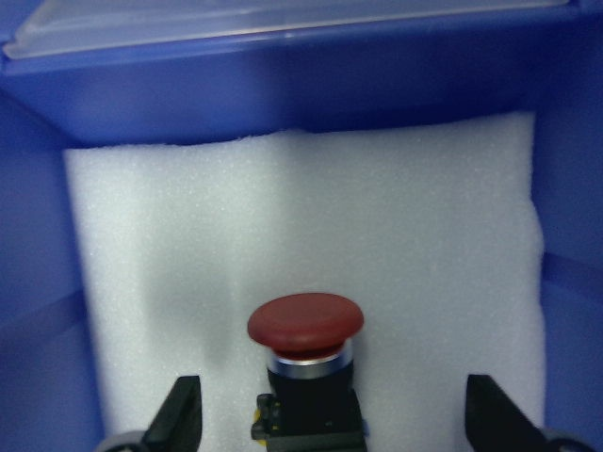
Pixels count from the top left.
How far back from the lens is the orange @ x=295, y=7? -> This photo doesn't show any orange.
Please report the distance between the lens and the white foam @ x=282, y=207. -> 163 millimeters
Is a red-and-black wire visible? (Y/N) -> N
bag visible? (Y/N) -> N
